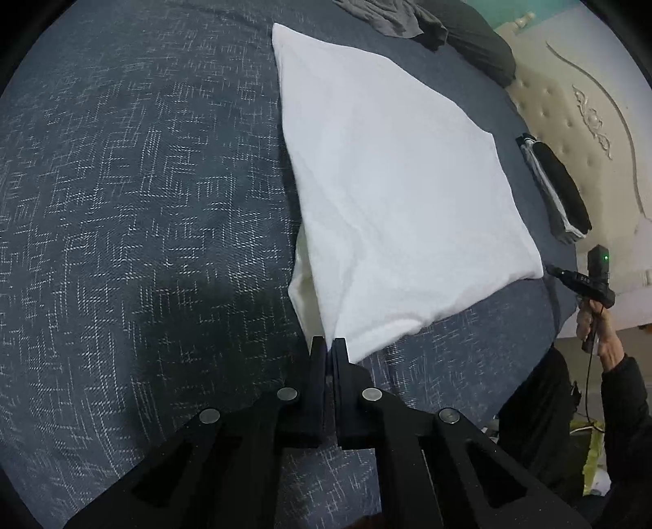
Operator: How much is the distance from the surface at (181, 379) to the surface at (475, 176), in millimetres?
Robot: 401 mm
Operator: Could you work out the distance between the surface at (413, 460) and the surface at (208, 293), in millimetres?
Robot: 114 mm
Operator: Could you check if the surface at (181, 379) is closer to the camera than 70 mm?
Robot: Nope
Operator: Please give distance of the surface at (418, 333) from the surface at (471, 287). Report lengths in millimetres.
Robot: 89 mm
